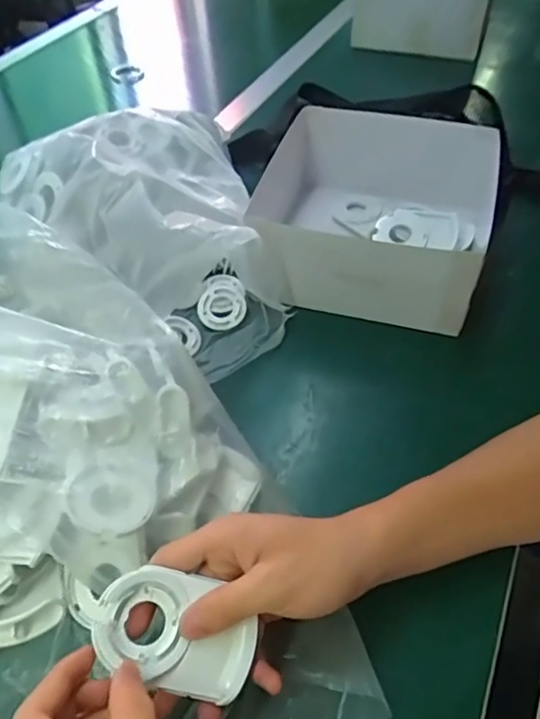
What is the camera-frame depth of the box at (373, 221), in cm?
55.0
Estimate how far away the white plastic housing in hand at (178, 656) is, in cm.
29.6
